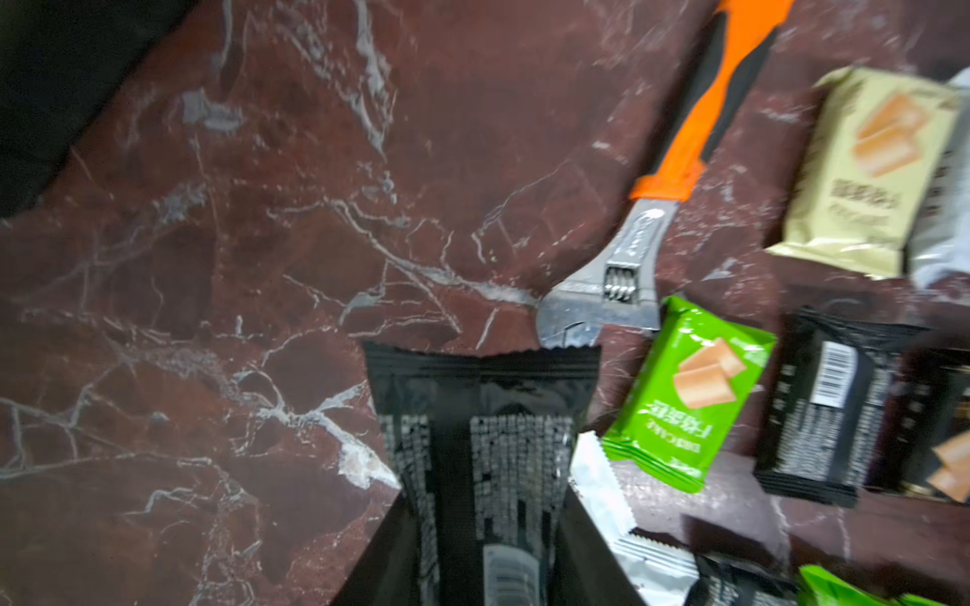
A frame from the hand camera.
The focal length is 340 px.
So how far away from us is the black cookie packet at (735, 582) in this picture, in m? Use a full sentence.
The black cookie packet at (735, 582) is at a depth of 0.163 m.
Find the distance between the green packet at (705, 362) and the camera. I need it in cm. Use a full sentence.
In this image, the depth of the green packet at (705, 362) is roughly 15.5 cm.
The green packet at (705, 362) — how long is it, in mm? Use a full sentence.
Physically, the green packet at (705, 362) is about 75 mm in length.
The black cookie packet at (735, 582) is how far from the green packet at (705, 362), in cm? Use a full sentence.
The real-world distance between the green packet at (705, 362) and the black cookie packet at (735, 582) is approximately 10.2 cm.
